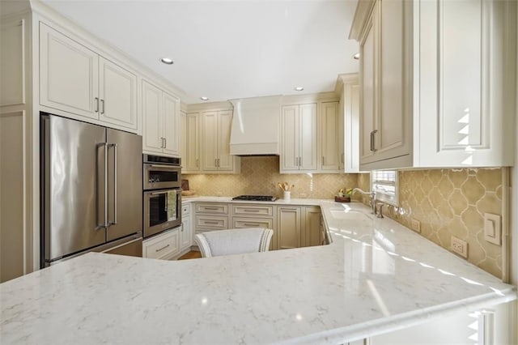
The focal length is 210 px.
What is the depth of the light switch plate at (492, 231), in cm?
83.1
